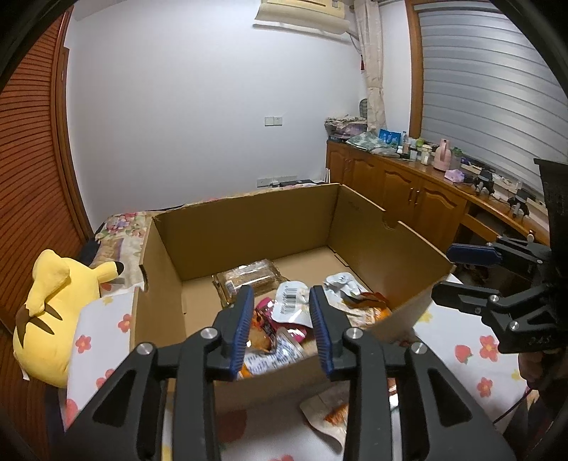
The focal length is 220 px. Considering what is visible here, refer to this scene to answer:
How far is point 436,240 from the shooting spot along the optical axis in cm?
114.5

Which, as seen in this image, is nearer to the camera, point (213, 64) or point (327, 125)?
point (213, 64)

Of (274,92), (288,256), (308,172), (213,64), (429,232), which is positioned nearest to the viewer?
(288,256)

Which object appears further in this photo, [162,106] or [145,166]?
[145,166]

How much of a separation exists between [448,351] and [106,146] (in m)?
2.268

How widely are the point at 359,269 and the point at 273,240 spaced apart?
0.146 metres

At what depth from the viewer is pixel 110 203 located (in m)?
1.566

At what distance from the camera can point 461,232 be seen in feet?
3.284

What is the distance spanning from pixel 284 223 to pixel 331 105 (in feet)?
6.777

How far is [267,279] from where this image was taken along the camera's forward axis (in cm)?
31.2

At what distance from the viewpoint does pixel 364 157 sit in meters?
1.633

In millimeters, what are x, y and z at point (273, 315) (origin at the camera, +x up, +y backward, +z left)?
(-91, -238, 10)

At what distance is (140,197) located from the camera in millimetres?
1679

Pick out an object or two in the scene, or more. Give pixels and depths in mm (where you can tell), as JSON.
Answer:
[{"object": "yellow plush toy", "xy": [53, 312]}, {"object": "orange chicken-feet snack packet", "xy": [333, 415], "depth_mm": 154}, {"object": "wooden cabinet", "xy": [408, 188], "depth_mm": 1290}, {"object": "open cardboard box", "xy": [248, 220], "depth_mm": 320}, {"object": "brown wrapped bar pack", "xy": [248, 280]}]

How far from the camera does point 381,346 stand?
0.068 metres

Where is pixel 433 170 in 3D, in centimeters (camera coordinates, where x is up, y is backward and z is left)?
(45.9, -121.8, -106.8)

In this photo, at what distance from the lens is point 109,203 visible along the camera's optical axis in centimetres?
156.2

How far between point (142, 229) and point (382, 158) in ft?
5.402
